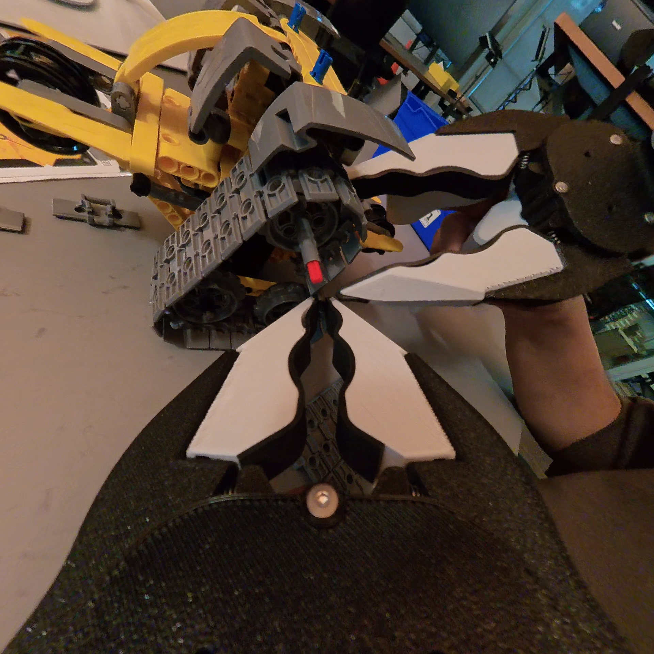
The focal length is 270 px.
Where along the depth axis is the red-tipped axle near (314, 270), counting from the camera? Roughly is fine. 10 cm
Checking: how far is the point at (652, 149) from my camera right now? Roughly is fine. 13 cm
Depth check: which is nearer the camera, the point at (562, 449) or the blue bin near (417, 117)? The point at (562, 449)
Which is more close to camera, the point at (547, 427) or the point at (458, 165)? The point at (458, 165)
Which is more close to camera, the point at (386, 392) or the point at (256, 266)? The point at (386, 392)
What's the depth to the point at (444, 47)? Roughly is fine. 447 cm
